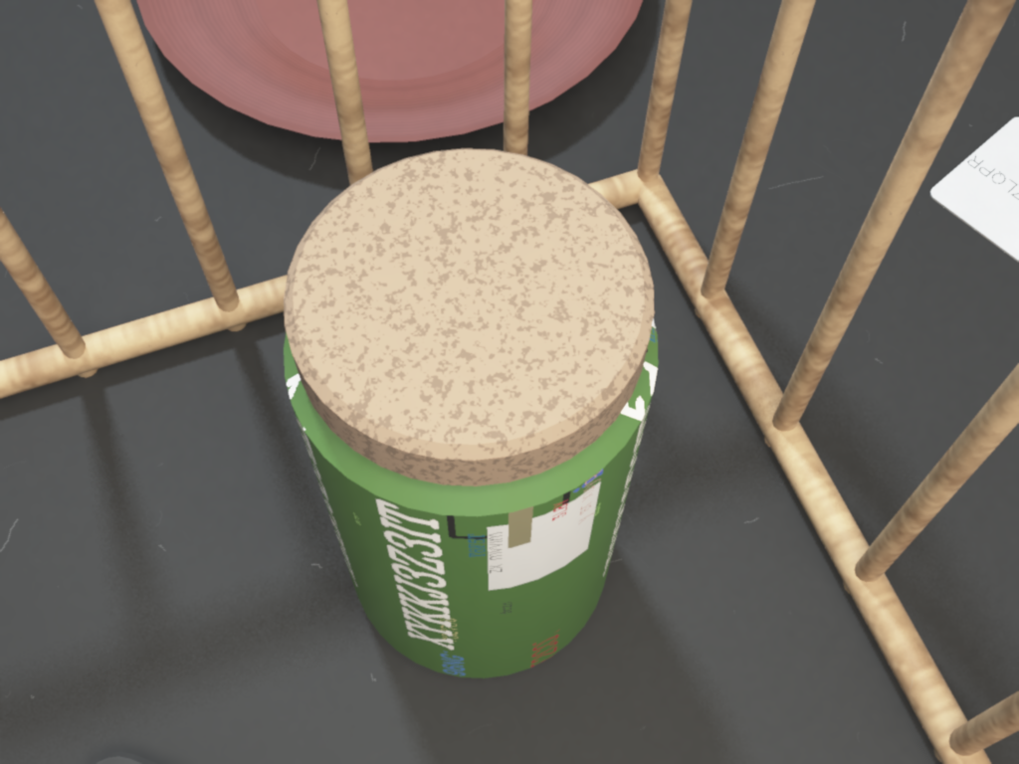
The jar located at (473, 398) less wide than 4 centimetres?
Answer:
No
